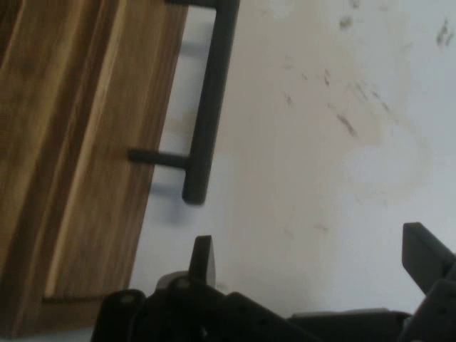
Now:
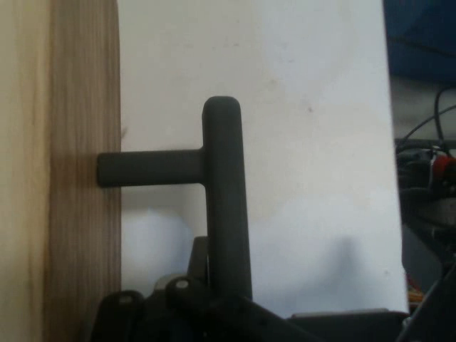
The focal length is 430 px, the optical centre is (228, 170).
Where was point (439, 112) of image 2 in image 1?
out of view
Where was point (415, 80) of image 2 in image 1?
out of view
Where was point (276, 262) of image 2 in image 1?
out of view
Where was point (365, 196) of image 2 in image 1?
out of view
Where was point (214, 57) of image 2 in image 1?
out of view
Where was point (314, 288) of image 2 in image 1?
out of view
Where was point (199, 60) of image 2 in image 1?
out of view
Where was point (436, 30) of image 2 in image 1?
out of view
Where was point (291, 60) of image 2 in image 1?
out of view
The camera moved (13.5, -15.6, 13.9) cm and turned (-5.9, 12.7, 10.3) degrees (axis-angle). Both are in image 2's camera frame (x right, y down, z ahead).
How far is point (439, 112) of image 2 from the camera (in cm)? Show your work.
Same point in image 1: out of view, so can't triangulate
Depth by eye ≈ 81.9 cm
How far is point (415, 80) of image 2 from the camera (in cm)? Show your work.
Same point in image 1: out of view, so can't triangulate
Depth by eye ≈ 84.0 cm
